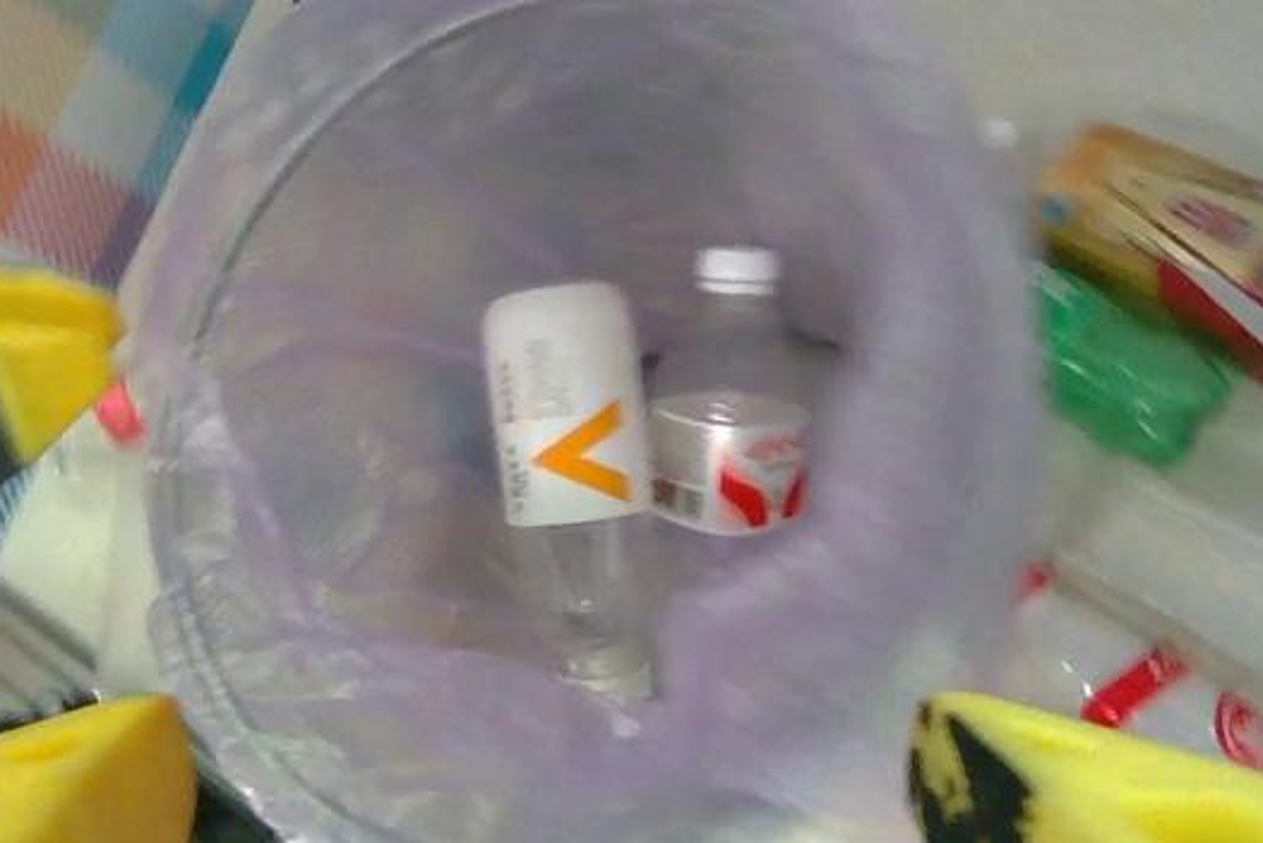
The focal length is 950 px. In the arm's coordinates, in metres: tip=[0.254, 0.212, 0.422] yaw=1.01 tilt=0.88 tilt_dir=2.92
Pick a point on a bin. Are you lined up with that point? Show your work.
Bin: at (231, 407)
Where the gripper would land if it went straight down: (873, 732)
Error right in the image ≈ -0.178 m
Error up in the image ≈ 0.108 m
Image right, in the arm's axes = (cos(yaw), sin(yaw)) = (cos(1.01), sin(1.01)) = (0.532, 0.847)
Image up, in the arm's axes = (-sin(yaw), cos(yaw)) = (-0.847, 0.532)
Move = error right × image right + error up × image up = -0.178 × (0.532, 0.847) + 0.108 × (-0.847, 0.532) = (-0.186, -0.093) m
Target = tip + move = (0.254, 0.212) + (-0.186, -0.093) = (0.068, 0.119) m
Distance to move = √((-0.186)² + (-0.093)²) = 0.208 m
Lined up (within 0.02 m)? 0.208 ≥ 0.02, so no
